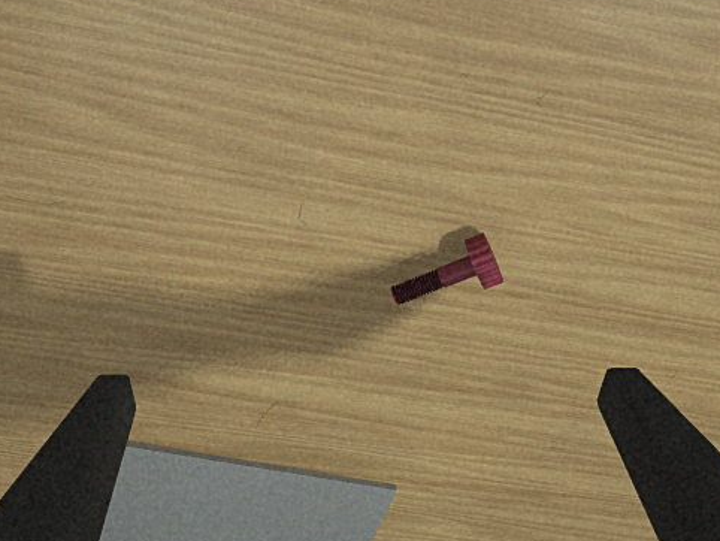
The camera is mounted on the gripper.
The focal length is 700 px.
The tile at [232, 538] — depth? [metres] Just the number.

0.268

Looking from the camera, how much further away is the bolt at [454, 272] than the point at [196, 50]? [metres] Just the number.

0.028

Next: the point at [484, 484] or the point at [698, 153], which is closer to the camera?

point at [698, 153]

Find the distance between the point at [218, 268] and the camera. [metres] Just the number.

0.197

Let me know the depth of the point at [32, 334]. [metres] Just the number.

0.208

